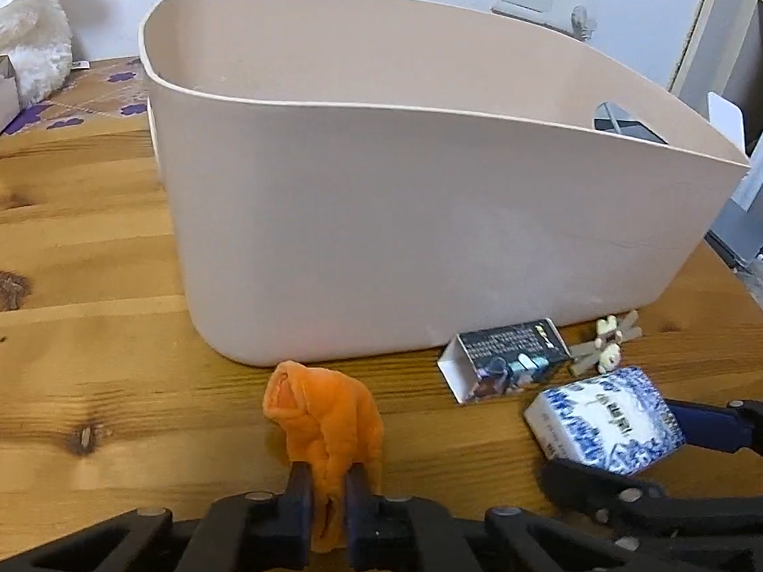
### What's the depth to the small white box at (612,420)?
(A) 18 cm
(B) 28 cm
(C) 45 cm
(A)

### How wide is the dark small box at (486,363) where the fingers would close on it?
(A) 3 cm
(B) 13 cm
(C) 6 cm
(A)

### Quick one: depth of the orange cloth?
(A) 28 cm
(B) 16 cm
(B)

### So how far is the orange cloth at (326,414) from the dark small box at (486,363)?
(A) 14 cm
(B) 25 cm
(C) 4 cm
(D) 8 cm
(D)

